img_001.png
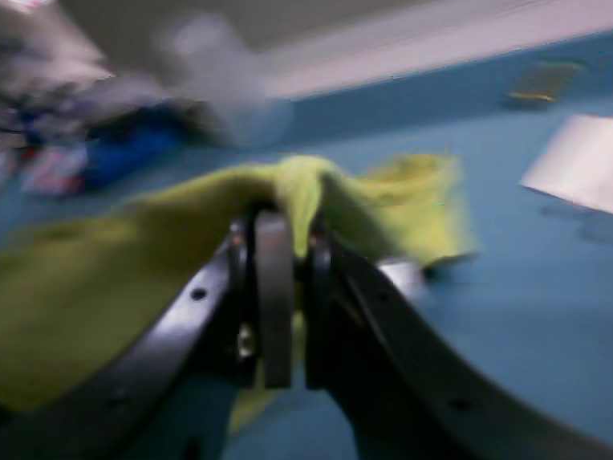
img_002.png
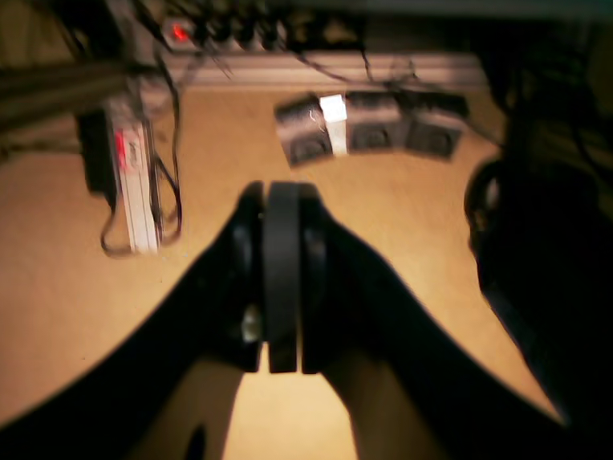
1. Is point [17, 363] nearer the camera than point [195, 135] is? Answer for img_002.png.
Nope
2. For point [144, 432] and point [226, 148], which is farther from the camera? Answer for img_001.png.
Point [226, 148]
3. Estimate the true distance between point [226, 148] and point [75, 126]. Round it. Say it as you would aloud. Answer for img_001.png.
Twenty-eight centimetres
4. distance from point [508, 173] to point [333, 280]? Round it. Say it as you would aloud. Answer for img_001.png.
Twenty-nine centimetres
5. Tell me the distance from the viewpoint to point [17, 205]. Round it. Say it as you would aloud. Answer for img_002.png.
Forty-four centimetres
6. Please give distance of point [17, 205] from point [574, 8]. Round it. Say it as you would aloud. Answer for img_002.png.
Forty-nine centimetres
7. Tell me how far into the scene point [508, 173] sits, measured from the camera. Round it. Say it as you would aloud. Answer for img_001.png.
Thirty-four centimetres
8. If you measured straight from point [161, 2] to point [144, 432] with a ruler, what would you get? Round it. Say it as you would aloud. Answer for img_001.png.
Sixty-four centimetres
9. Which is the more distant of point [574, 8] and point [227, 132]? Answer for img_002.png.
Point [227, 132]
